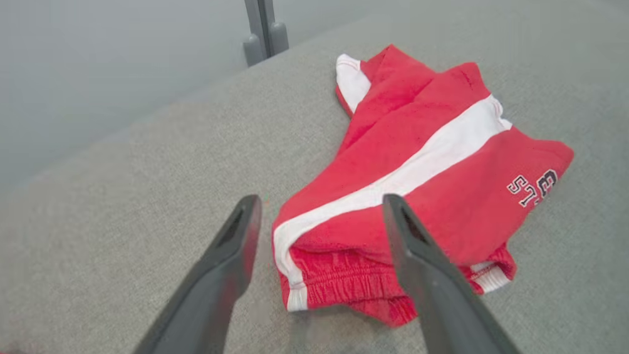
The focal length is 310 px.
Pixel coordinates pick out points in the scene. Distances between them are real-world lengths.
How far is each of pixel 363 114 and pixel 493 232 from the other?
0.14 meters

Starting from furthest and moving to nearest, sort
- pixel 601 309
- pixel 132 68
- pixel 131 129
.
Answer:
1. pixel 132 68
2. pixel 131 129
3. pixel 601 309

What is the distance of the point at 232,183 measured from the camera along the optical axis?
0.913 ft

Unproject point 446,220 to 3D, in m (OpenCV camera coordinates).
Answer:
(0.083, 0.027, 0.188)

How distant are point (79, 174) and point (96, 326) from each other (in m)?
0.16

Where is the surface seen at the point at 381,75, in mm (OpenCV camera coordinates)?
(67, -101, 302)

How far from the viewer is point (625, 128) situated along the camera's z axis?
0.29 m

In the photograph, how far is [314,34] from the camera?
0.75m

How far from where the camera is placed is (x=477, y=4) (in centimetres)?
43.7

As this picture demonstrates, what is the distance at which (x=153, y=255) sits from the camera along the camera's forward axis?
0.809 ft

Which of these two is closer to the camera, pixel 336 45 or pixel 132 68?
pixel 336 45

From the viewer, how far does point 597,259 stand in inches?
8.91

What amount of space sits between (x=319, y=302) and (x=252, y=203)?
10.0 centimetres

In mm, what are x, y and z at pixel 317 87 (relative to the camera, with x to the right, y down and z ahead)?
(5, -101, 347)

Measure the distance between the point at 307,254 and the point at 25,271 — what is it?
0.807ft

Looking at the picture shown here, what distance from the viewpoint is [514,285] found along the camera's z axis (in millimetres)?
217

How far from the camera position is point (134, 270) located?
24.1 cm

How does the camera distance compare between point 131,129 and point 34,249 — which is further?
point 131,129

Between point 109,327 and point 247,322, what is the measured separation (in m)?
0.10

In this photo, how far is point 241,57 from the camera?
2.186 feet

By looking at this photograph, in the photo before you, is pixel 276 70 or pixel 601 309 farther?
pixel 276 70

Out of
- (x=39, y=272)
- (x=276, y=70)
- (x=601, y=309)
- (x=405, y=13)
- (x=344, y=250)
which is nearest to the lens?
(x=344, y=250)

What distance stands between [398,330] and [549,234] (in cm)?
15.0
